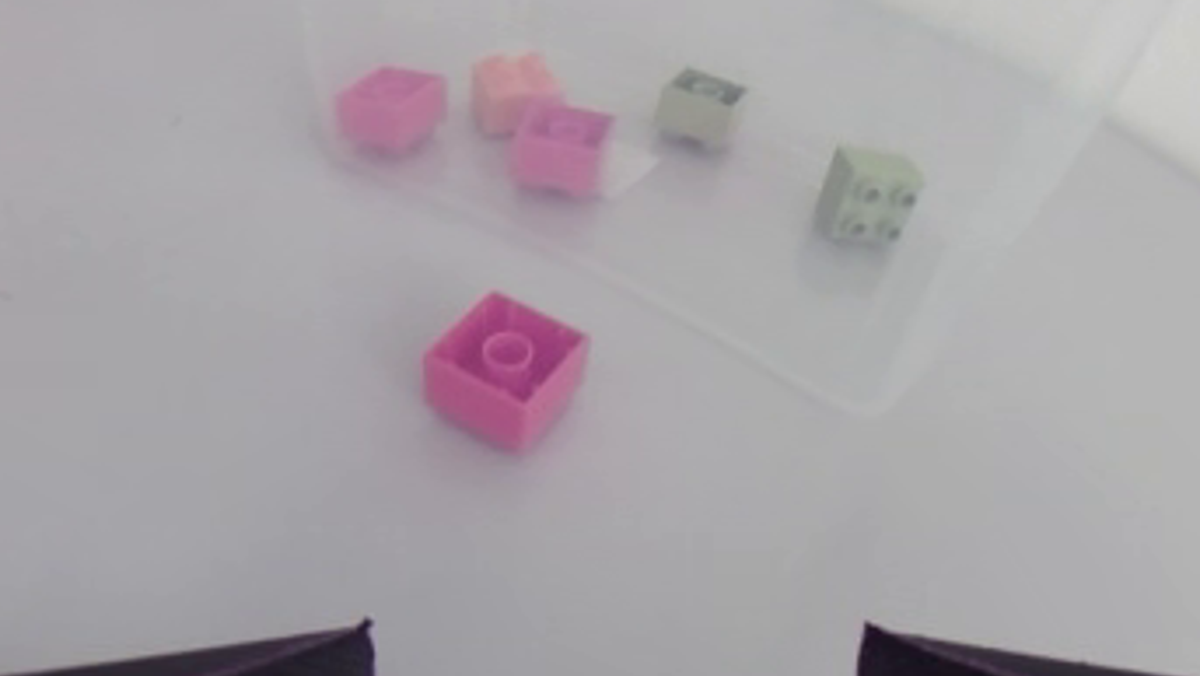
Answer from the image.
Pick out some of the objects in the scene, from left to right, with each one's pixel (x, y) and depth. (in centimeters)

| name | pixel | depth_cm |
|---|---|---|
| pink toy block | [393, 110] | 24.6 |
| pink toy block | [502, 85] | 21.4 |
| pink toy block | [505, 373] | 20.1 |
| pink toy block | [558, 145] | 22.3 |
| green toy block | [701, 106] | 18.7 |
| green toy block | [869, 197] | 18.1 |

